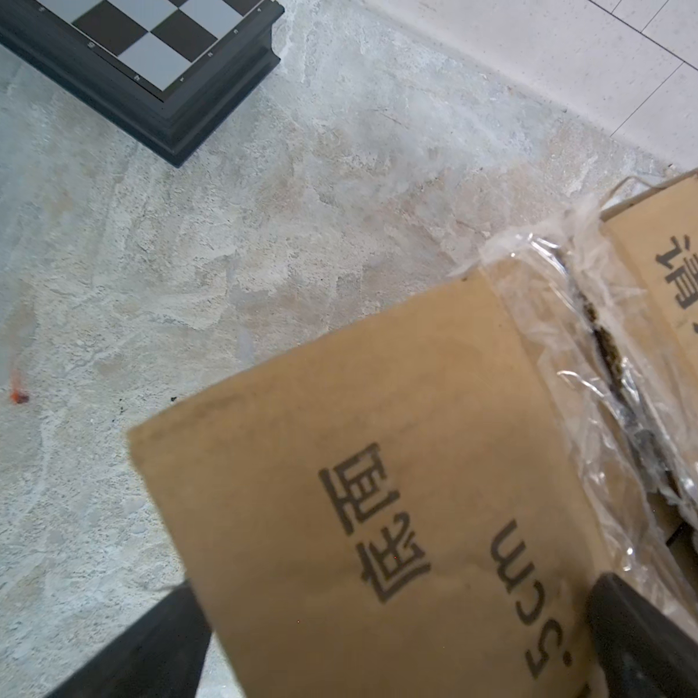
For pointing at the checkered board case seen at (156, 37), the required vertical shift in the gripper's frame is up.
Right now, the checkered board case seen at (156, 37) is 31.2 centimetres from the gripper tips.
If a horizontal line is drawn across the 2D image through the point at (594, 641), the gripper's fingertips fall above it.
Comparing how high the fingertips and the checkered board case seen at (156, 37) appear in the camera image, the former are lower.
